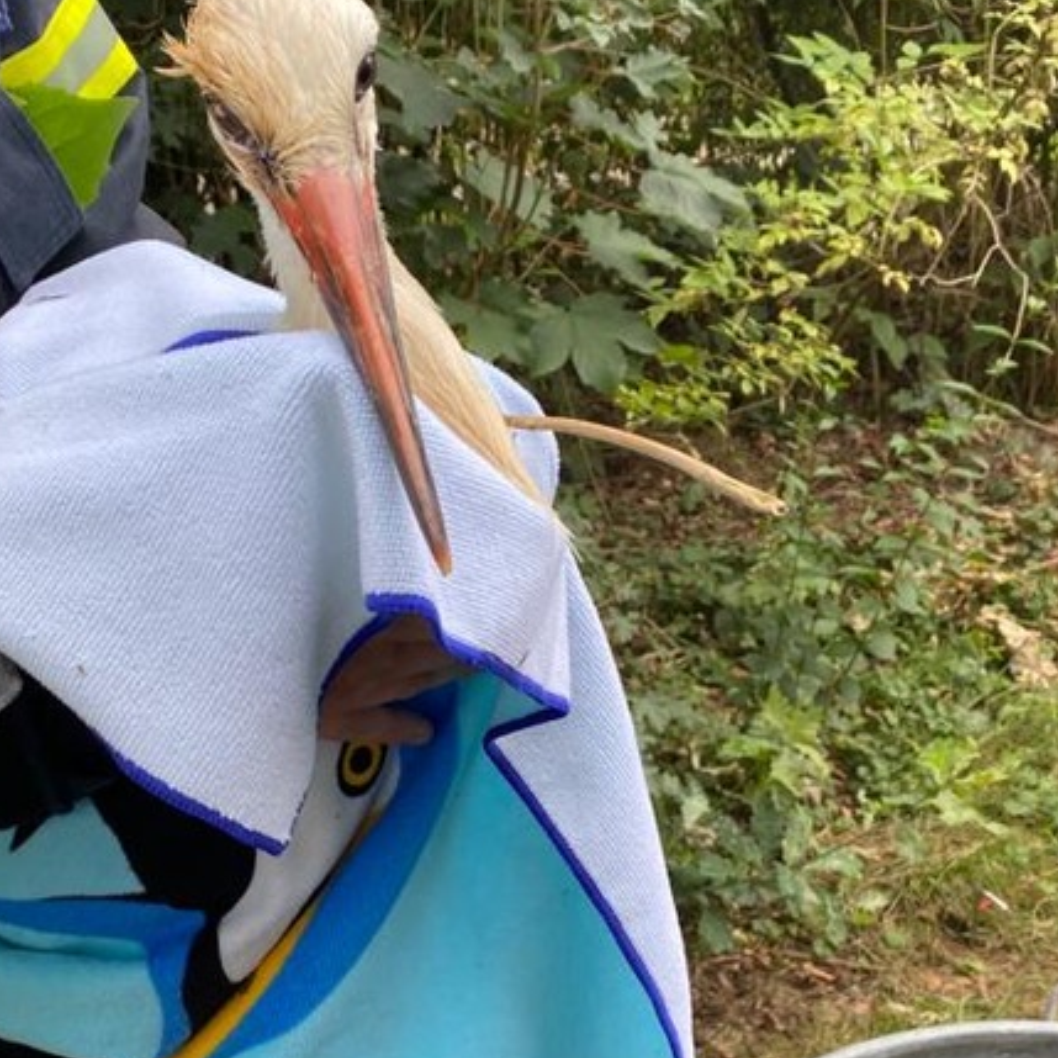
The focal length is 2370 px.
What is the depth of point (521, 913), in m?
0.830
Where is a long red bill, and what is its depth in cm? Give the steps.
Position in the image: (366, 321)
Opposite edges: (321, 168), (450, 568)
Size in pixels = sqrt((450 - 321)**2 + (568 - 168)**2) = 420 px
Real size ~ 13.2 cm
Depth = focal length * real size / size in pixels = 2370 * 13.2 / 420 = 74.5 cm
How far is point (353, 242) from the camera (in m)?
0.756
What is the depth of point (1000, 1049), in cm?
137.1
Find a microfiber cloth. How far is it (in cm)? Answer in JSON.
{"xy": [378, 884], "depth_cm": 82.8}
